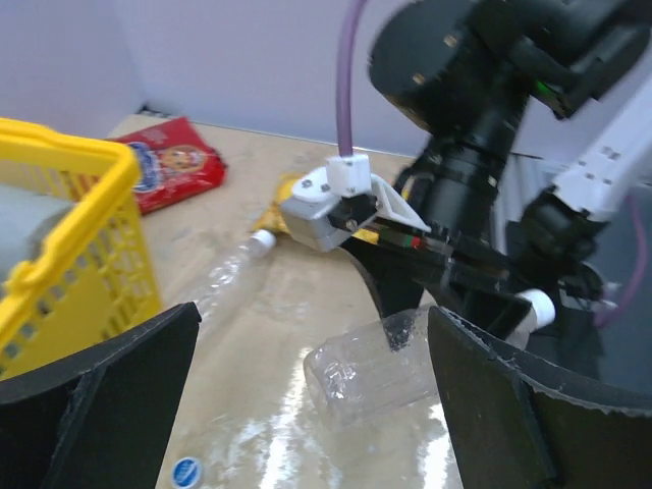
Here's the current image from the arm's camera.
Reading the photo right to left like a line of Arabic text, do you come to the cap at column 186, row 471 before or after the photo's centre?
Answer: after
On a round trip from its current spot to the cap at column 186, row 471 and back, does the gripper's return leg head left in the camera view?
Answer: no
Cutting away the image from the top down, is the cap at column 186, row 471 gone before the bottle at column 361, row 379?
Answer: no
